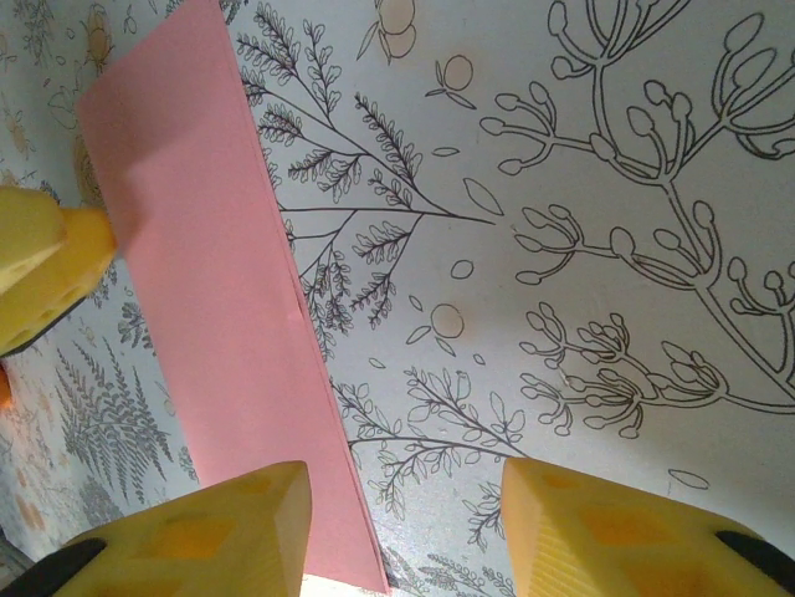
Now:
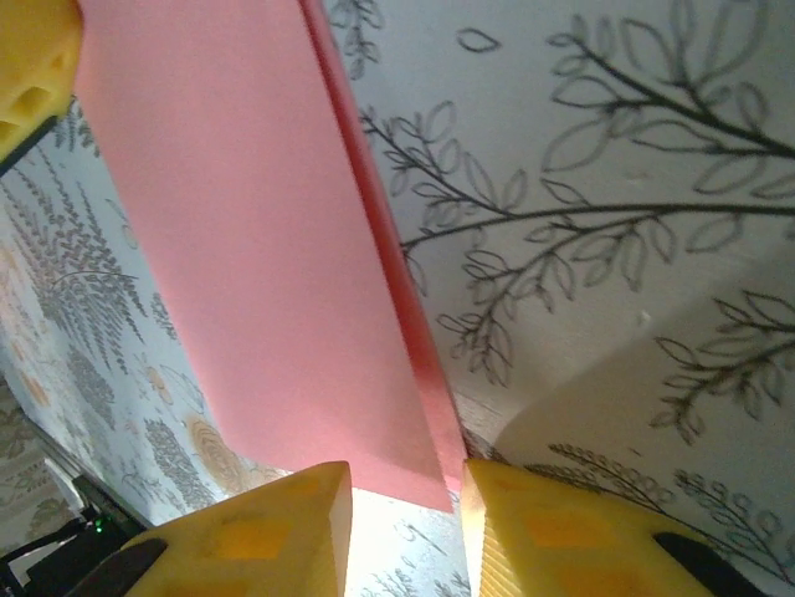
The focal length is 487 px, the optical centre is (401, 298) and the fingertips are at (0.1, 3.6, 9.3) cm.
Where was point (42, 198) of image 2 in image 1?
[96, 368]
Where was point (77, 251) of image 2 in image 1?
[119, 409]
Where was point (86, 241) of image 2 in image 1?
[129, 403]
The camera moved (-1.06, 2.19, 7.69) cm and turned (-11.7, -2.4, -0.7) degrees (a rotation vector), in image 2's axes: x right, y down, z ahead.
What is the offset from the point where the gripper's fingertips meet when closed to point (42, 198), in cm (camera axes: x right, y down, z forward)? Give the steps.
In image 1: (96, 368)
Lens distortion: small
Without the rotation = (96, 368) rotated by (11.7, 2.4, 0.7) degrees = (126, 264)
Shift in x = 126 − 42 = 84 px
Pixels from centre = 126 − 401 = -275 px
Depth = (focal length × move right − pixels from centre × move ahead) ÷ shift = (487 × (-1.06) − (-275) × 7.69) ÷ 84 = (-516.22 − (-2114.75)) ÷ 84 = 1598.53 ÷ 84 = 19.0 cm
Right of the camera ≈ -14.2 cm
Down from the camera ≈ -3.9 cm
From the fingertips = (right, down, depth) − fingertips = (-14.2, -3.9, 19.0) − (0.1, 3.6, 9.3) = (-14.3, -7.5, 9.7) cm
Between the fingers? no
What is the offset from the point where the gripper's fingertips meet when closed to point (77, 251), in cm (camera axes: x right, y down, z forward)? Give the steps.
In image 1: (119, 409)
Lens distortion: small
Without the rotation = (119, 409) rotated by (11.7, 2.4, 0.7) degrees = (151, 303)
Shift in x = 151 − 77 = 74 px
Pixels from centre = 151 − 401 = -250 px
Depth = (focal length × move right − pixels from centre × move ahead) ÷ shift = (487 × (-1.06) − (-250) × 7.69) ÷ 74 = (-516.22 − (-1922.5)) ÷ 74 = 1406.28 ÷ 74 = 19.0 cm
Right of the camera = (x − centre x) × depth ÷ focal length = (77 − 401) × 19.0 ÷ 487 = -12.6 cm
Down from the camera = (y − centre y) × depth ÷ focal length = (251 − 298) × 19.0 ÷ 487 = -1.8 cm
From the fingertips = (right, down, depth) − fingertips = (-12.6, -1.8, 19.0) − (0.1, 3.6, 9.3) = (-12.7, -5.4, 9.7) cm
Between the fingers? no
